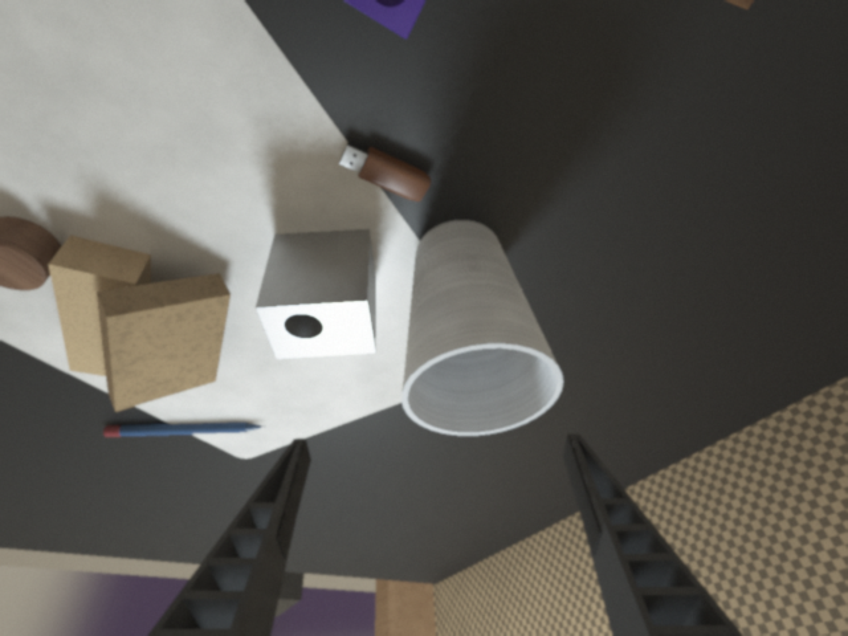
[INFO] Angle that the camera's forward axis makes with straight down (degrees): 47
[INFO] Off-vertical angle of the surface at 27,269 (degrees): 90
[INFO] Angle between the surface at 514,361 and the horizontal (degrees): 83
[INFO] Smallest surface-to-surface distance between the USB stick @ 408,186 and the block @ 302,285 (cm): 3.4
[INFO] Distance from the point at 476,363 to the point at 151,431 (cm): 33.6
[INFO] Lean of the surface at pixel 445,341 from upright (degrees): 6
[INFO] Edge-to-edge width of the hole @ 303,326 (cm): 2.2
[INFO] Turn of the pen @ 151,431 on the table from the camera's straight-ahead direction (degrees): 84
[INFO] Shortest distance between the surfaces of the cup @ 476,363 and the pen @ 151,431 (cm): 23.8
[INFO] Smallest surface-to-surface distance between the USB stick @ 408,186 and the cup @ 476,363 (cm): 2.6
